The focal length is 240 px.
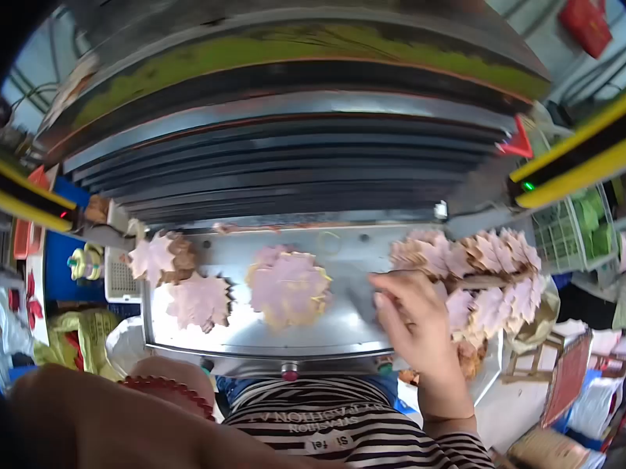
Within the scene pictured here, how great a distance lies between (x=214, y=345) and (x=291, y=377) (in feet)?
0.438

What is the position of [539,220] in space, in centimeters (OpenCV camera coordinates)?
(69.4, -5.0, 49.8)

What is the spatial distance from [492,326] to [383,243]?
22.3 cm

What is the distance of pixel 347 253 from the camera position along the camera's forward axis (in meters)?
0.365

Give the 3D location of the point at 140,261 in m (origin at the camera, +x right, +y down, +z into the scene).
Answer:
(-0.259, 0.037, 0.290)

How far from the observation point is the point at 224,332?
33.5 cm

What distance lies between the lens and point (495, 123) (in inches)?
5.78

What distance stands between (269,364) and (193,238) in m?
0.262

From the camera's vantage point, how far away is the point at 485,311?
267 millimetres

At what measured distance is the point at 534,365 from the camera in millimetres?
714

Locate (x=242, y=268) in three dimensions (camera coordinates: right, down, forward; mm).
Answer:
(-111, 53, 361)

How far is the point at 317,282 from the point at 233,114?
223mm

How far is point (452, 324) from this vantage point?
281mm

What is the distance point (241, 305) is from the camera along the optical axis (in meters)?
0.342

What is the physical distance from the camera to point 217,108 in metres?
0.153

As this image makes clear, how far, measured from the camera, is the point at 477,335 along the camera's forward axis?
0.286m

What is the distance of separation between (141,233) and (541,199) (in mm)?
528
